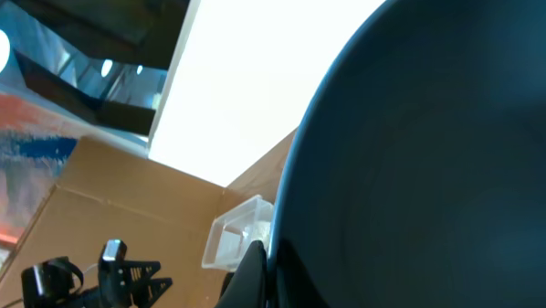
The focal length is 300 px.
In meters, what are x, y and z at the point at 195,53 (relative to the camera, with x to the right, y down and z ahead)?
(-0.180, -0.234, 0.688)

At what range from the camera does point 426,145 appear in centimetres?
13.2

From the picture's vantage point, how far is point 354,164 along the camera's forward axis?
0.393ft

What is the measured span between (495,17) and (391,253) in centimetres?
10.7

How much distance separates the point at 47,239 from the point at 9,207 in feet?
0.529

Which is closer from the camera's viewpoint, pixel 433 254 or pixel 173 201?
pixel 433 254

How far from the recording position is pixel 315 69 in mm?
656

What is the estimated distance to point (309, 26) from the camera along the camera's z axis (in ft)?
1.874

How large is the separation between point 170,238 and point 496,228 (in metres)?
1.157

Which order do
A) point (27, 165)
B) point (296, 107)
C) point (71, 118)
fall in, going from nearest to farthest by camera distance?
point (296, 107) < point (27, 165) < point (71, 118)

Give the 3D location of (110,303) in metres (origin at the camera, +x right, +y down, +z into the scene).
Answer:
(-0.265, 0.244, 0.471)

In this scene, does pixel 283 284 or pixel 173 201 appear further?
pixel 173 201

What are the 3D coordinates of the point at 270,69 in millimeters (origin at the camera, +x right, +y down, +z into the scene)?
(-5, -194, 685)

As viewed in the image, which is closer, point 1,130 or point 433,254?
point 433,254

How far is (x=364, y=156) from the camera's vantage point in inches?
4.79

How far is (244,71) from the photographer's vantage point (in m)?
0.705

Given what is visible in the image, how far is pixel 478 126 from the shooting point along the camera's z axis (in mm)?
137

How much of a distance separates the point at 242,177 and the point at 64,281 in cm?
69.2

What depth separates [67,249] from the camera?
972 mm

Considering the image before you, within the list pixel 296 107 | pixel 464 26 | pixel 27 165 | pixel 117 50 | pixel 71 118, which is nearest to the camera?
pixel 464 26

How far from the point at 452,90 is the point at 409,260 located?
7.7 cm

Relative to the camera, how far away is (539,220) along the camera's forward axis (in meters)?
0.141

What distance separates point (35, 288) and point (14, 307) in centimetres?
57.3
